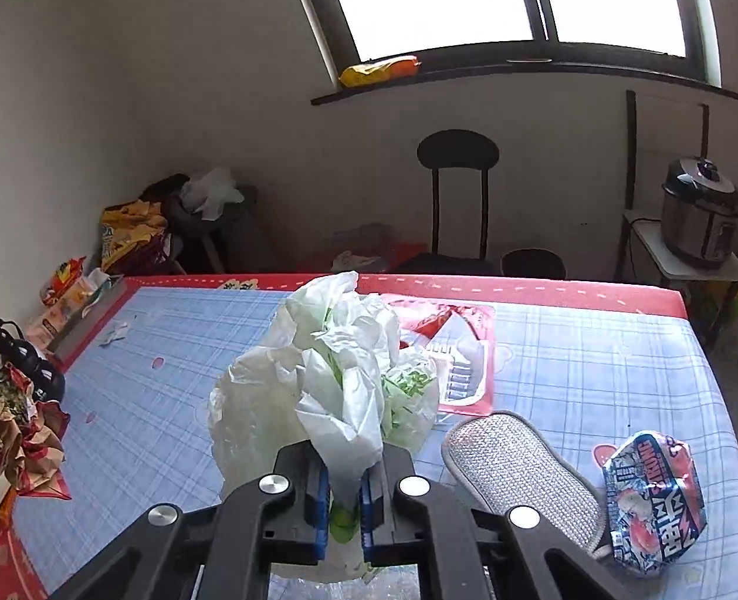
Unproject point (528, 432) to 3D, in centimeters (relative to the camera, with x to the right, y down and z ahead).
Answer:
(14.1, 11.2, 27.8)

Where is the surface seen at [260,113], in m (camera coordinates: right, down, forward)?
(-0.374, -0.675, 1.128)

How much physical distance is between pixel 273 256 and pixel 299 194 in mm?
291

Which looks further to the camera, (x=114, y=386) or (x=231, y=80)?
(x=231, y=80)

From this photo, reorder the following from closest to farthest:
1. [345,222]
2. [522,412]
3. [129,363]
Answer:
[522,412], [129,363], [345,222]

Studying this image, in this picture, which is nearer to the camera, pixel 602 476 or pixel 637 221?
pixel 602 476

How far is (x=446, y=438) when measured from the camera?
10.84 inches

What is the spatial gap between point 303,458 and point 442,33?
131.2 centimetres

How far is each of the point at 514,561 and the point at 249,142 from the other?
4.608 ft

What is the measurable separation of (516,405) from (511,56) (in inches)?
45.11

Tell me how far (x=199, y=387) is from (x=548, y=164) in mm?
1180

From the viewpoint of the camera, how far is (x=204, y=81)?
1.064 m

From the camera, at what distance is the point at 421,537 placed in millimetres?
61

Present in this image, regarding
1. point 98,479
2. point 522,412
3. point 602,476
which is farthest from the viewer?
point 98,479

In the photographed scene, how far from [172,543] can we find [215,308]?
58.9cm

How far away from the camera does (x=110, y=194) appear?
3.548 feet

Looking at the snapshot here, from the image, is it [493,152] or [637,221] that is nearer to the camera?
[493,152]

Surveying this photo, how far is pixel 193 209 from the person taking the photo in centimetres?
113.1

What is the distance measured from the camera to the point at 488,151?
880 mm

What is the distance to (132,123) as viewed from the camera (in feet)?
3.709

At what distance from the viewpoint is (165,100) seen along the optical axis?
112.1 centimetres

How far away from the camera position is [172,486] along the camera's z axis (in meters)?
0.324

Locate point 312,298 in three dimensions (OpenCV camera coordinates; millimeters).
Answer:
(-19, -1, 124)
